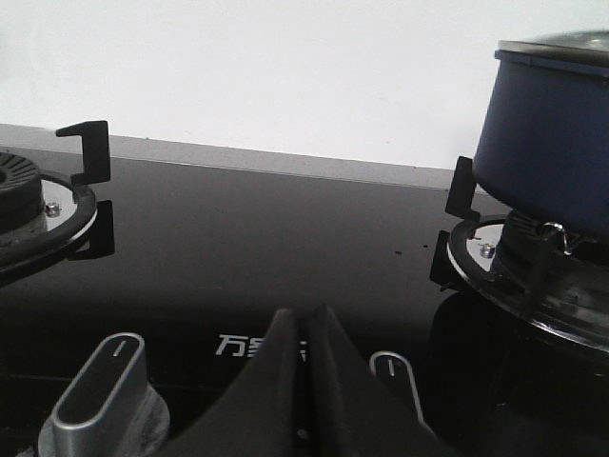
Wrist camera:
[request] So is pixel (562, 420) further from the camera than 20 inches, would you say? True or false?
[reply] False
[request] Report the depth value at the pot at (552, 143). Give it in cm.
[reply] 25.2
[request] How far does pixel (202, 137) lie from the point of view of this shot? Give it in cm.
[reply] 56.0
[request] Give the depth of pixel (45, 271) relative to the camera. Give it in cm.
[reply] 28.9
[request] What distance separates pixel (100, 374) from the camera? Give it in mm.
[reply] 156
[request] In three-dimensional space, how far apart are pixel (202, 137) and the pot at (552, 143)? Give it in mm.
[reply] 402
